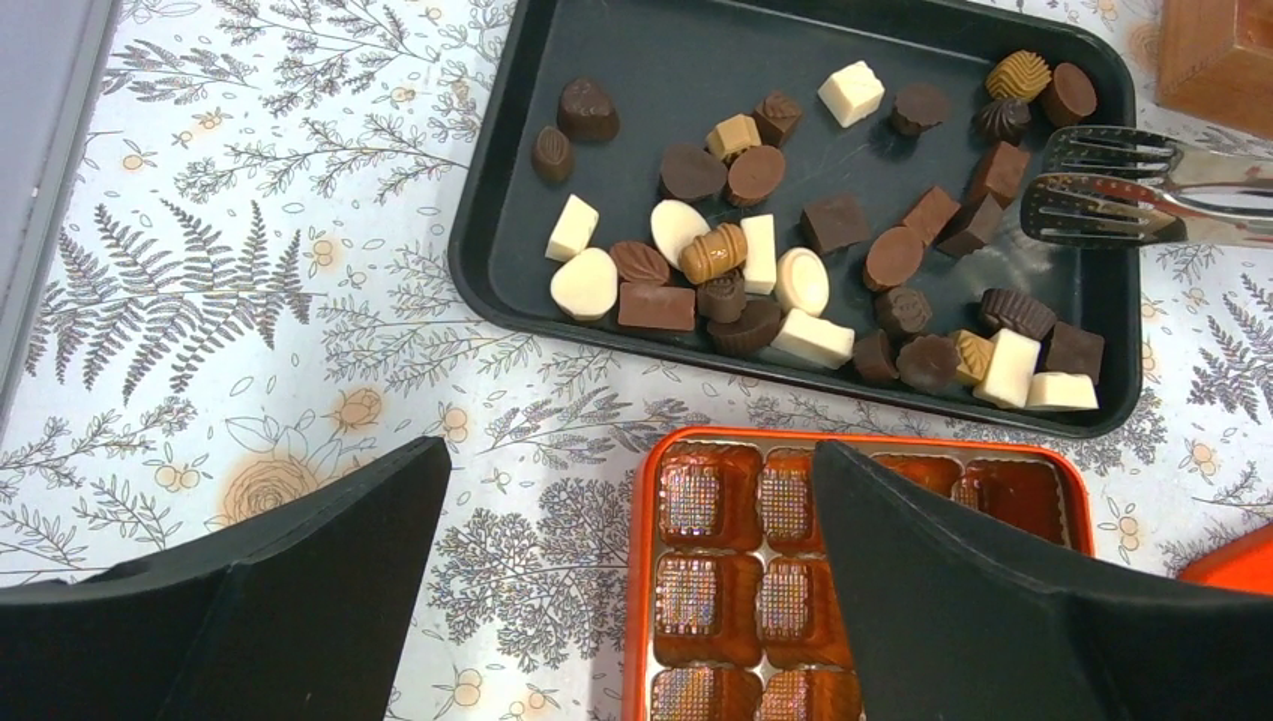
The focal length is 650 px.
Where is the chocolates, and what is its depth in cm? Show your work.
Location: (758, 253)
Edges: (757, 217), (761, 294)
Span in pixels = √((761 − 757)² + (294 − 217)²) = 77 px
Physical span ≈ 3.8 cm
Depth = focal length × physical span ÷ span in pixels = 650 × 3.8 ÷ 77 = 32.1 cm
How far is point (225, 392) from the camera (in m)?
0.297
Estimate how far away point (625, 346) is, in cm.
29.4
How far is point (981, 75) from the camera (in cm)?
37.9
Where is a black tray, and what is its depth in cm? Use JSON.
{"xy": [662, 45], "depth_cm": 36.3}
